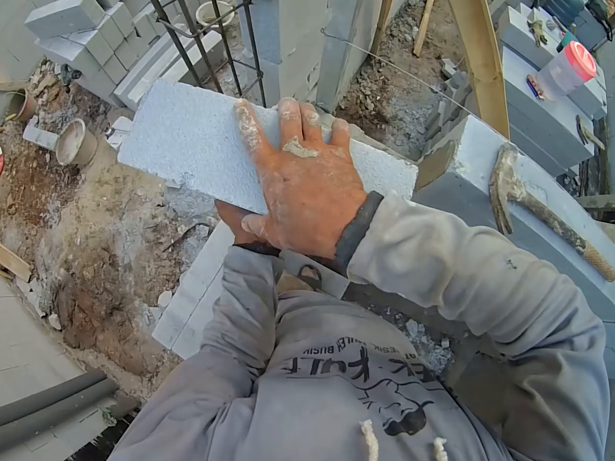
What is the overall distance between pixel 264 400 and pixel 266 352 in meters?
0.155

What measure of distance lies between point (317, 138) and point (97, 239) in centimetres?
174.8

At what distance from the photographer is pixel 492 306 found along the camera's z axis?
0.188m

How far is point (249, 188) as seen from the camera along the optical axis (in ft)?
0.897

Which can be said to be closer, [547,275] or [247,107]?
[547,275]

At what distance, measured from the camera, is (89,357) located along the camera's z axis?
4.733ft

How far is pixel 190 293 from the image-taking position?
105.8 cm

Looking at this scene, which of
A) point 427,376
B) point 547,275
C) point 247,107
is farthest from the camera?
point 427,376

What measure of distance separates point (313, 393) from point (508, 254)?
19.5cm

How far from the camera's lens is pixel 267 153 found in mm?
244

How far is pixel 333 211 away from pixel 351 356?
191 millimetres

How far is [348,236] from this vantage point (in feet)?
0.692

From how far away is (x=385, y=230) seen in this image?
0.650 ft

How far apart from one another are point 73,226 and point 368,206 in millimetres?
1967

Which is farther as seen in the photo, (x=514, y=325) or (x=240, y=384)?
(x=240, y=384)

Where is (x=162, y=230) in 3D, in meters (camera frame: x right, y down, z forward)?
(-0.772, 0.008, 1.485)

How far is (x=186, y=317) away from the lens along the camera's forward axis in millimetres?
1034

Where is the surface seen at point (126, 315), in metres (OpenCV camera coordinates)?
(-1.021, 0.502, 1.446)

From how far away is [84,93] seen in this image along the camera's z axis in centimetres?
157.9

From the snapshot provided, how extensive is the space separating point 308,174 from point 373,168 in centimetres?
8.6

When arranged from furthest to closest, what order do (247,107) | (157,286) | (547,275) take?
(157,286) → (247,107) → (547,275)

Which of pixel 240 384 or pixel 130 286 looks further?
pixel 130 286

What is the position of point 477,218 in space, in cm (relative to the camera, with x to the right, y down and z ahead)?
(24.2, -1.3, 38.2)
